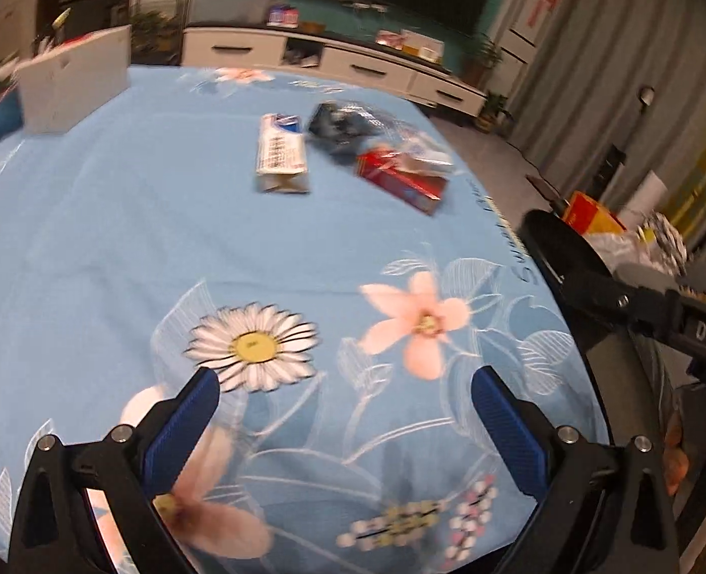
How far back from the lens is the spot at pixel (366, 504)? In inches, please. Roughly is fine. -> 5 inches
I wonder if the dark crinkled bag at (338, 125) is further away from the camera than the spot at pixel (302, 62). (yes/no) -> no
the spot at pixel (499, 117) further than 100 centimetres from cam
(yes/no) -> yes
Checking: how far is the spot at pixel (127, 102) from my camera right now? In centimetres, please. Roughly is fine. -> 30 centimetres
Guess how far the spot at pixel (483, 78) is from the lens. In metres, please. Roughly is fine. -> 1.86 metres
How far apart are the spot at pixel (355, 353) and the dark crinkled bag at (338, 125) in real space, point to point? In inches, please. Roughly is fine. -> 9 inches
